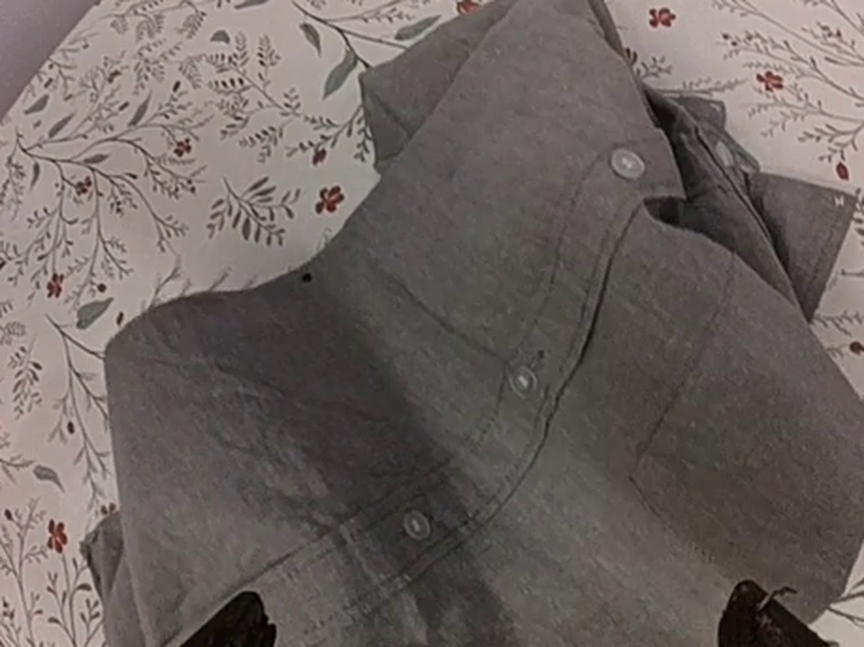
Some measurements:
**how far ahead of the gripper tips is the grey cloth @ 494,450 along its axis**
Approximately 0.143 m.

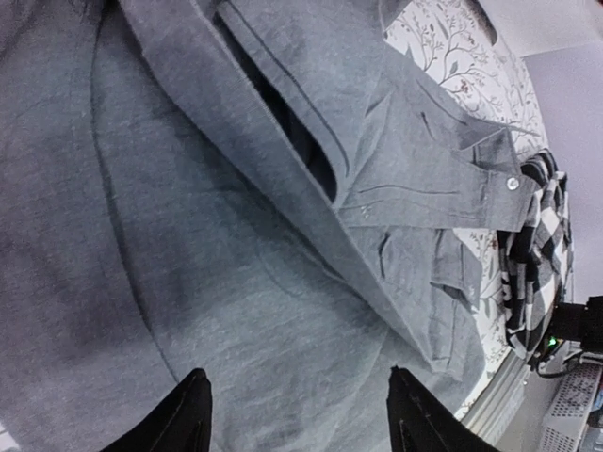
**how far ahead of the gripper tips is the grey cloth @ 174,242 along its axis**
Approximately 0.057 m.

